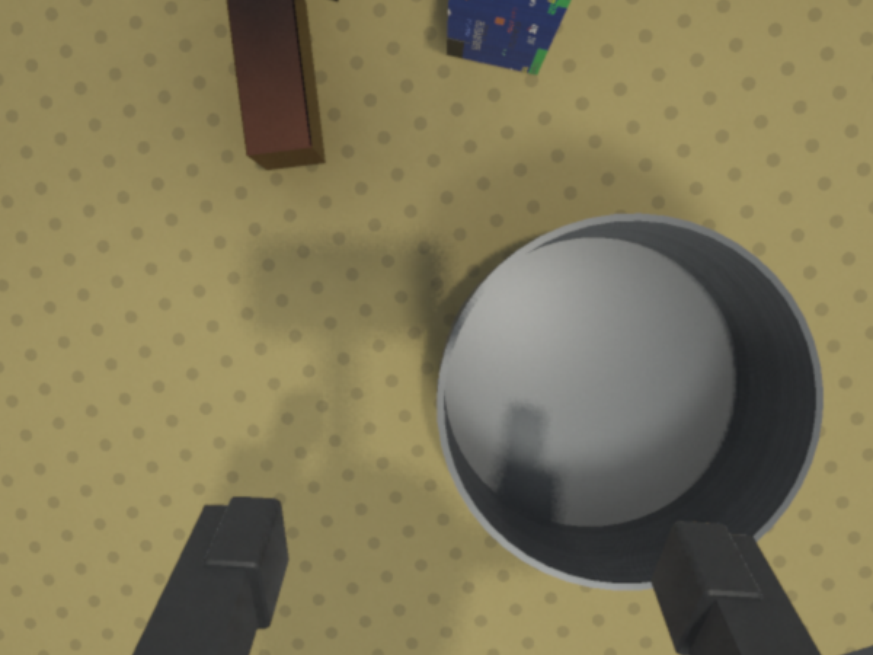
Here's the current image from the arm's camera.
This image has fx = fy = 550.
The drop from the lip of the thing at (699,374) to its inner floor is 0.044 meters.
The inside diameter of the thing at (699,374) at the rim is 0.120 meters.
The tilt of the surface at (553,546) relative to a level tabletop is 89 deg.
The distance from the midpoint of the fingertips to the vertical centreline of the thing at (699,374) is 0.057 meters.
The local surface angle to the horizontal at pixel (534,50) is 90 deg.
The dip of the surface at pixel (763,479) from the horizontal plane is 89 deg.
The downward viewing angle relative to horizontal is 87 deg.
